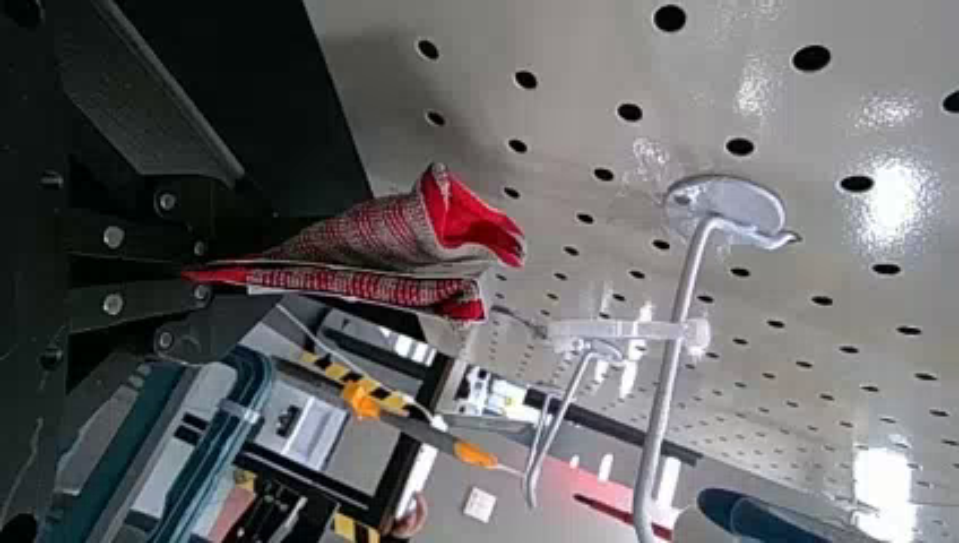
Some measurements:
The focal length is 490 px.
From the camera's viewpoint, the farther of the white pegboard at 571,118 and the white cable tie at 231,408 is the white cable tie.
